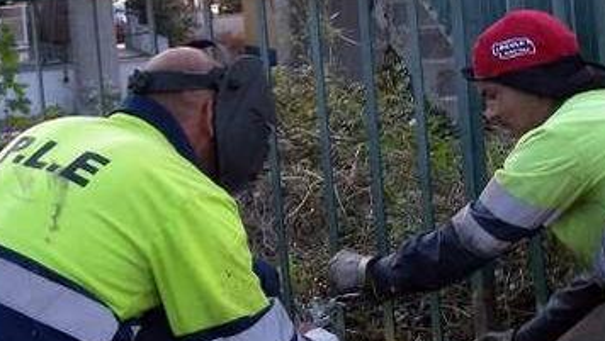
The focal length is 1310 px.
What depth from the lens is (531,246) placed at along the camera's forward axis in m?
4.24

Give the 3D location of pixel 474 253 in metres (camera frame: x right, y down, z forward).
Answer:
(0.45, 0.22, 3.45)

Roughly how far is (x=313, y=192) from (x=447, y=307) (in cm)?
97

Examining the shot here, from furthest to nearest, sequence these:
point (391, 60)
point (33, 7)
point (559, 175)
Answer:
point (391, 60), point (33, 7), point (559, 175)

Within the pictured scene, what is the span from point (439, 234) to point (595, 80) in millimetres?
616

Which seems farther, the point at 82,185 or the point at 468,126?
the point at 468,126

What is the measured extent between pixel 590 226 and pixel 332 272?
75cm

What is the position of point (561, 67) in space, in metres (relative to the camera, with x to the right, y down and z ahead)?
(0.70, -0.28, 3.49)

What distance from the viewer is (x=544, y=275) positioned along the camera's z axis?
13.9 feet

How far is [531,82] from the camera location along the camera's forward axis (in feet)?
11.5

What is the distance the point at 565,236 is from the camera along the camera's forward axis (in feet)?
11.5

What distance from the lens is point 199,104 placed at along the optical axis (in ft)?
9.57

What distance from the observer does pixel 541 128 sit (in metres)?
3.36

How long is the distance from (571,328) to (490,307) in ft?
2.06

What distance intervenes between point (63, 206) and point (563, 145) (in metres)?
1.31

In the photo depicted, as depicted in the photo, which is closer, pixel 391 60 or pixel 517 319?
pixel 517 319

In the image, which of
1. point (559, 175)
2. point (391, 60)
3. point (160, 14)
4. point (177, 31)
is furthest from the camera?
point (391, 60)

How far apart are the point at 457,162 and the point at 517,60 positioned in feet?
4.22

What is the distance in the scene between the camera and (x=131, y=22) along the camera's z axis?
5332mm

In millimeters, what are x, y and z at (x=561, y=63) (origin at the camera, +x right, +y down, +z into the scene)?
(701, -288, 3492)

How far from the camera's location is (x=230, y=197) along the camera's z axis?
286 cm

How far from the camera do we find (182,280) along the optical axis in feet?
8.62

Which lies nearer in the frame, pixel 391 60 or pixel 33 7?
pixel 33 7
